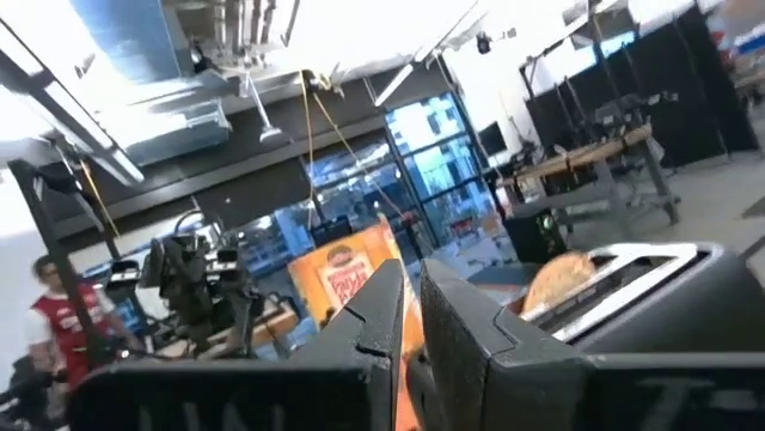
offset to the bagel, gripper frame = Right 13 centimeters; down 10 centimeters; forward 17 centimeters
